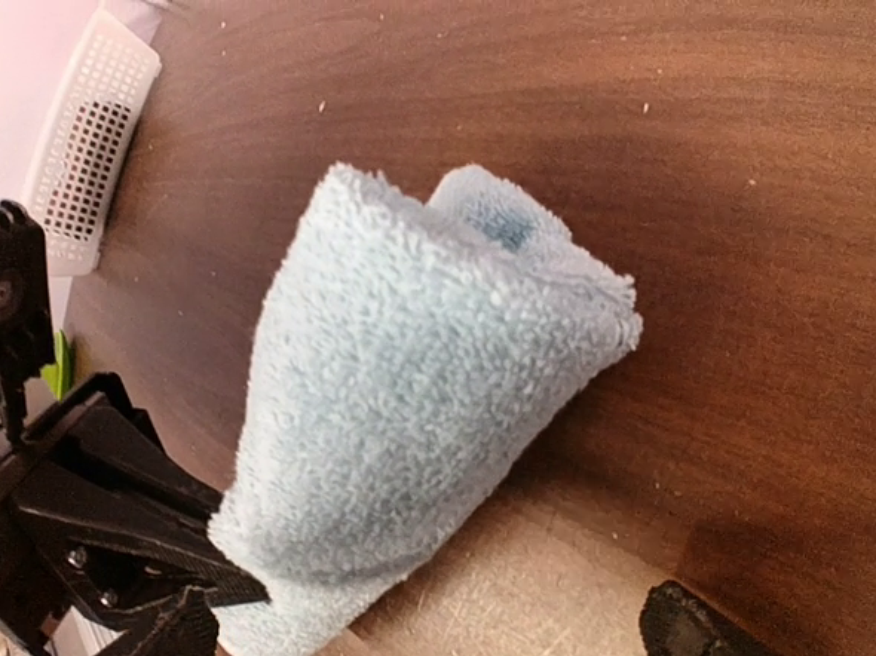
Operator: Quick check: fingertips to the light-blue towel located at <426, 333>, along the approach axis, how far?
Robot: 7 millimeters
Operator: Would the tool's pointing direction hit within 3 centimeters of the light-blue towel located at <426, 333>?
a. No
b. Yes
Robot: a
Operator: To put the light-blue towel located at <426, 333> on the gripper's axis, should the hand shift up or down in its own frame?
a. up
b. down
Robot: a
